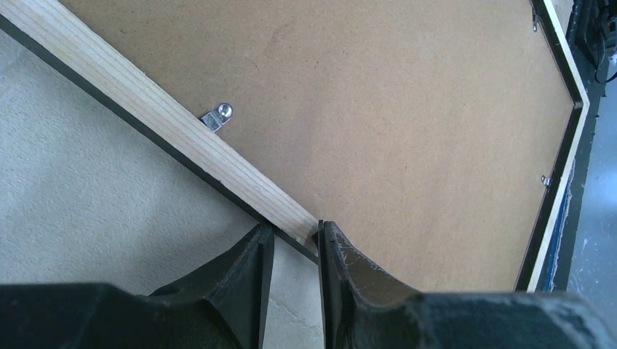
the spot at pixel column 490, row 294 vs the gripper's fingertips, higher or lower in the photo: lower
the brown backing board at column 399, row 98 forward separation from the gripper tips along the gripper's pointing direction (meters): 0.09
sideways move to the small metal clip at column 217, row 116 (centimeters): 3 left
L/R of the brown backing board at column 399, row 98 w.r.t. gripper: right
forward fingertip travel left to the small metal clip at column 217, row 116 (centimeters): 3
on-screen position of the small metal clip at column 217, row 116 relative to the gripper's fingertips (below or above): above
